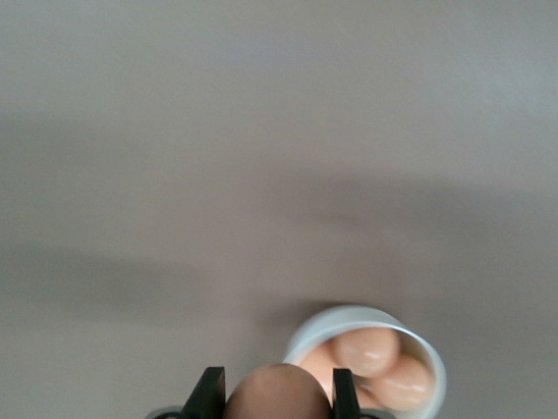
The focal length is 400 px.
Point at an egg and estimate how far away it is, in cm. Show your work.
Position in the image: (368, 351)
Endpoints: (333, 352), (398, 352)
Span in the image = 398 − 333 = 65 px
Physical span ≈ 4.5 cm
Distance = focal length × physical span / span in the image = 400 × 4.5 / 65 = 27.7 cm
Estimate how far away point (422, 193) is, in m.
0.280
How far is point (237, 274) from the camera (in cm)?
29.0
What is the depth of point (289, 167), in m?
0.266
